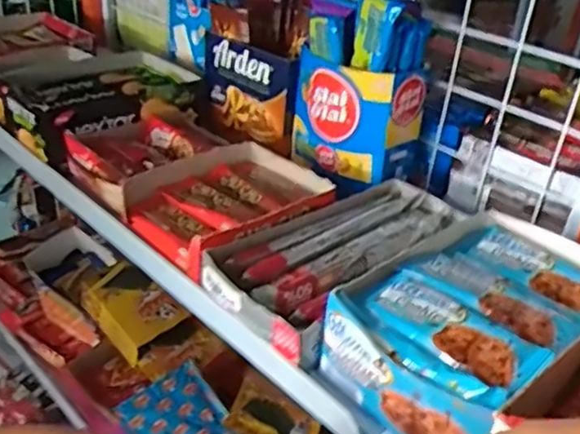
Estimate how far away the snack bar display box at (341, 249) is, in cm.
54.5
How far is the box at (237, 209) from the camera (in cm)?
60.4
